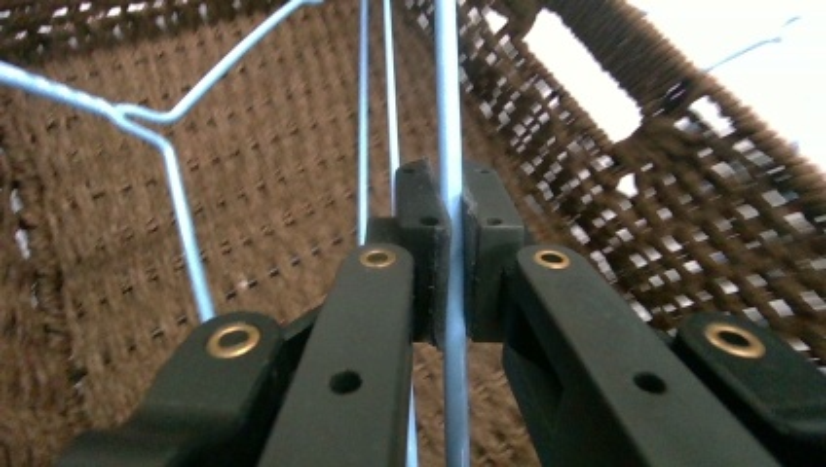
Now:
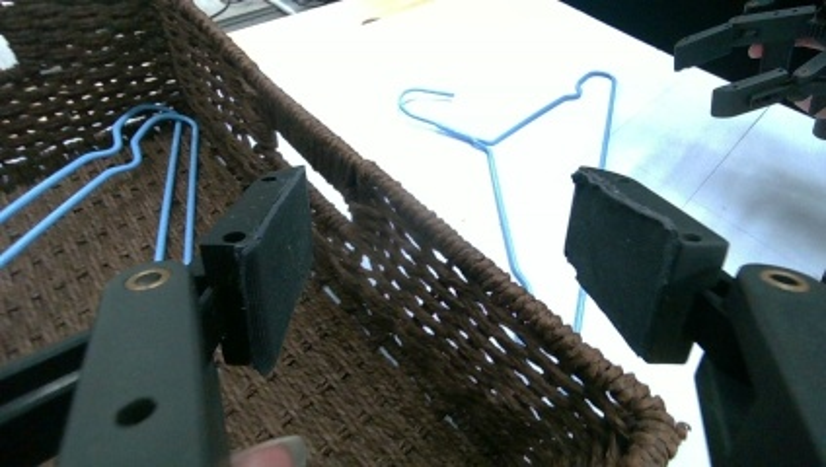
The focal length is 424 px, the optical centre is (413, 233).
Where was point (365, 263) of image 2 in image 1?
[625, 185]
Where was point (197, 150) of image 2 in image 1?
[391, 16]
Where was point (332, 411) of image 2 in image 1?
hidden
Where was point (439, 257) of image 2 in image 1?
[771, 199]
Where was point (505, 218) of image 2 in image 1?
hidden
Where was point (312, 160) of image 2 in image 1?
[609, 59]
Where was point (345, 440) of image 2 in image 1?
hidden
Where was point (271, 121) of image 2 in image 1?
[557, 3]
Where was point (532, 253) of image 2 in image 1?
hidden
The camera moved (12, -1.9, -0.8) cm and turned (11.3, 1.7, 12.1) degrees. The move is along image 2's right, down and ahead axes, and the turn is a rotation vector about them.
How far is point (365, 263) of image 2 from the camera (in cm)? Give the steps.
Match in image 1: (625, 185)
Lens distortion: small
Without the rotation = (625, 185) rotated by (-11.3, -1.7, -12.1) degrees = (601, 227)
Parallax in x = 601 − 365 = 236 px
Pixels from centre = 601 − 413 = 188 px
Depth = (focal length × move right − pixels from centre × move ahead) / parallax = (424 × 12 − 188 × (-0.8)) / 236 = (5088 − (-150.4)) / 236 = 5238.4 / 236 = 22.2 cm
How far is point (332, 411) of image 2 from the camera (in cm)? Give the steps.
Match in image 1: hidden, so can't triangulate
Estimated depth ≈ 22.4 cm
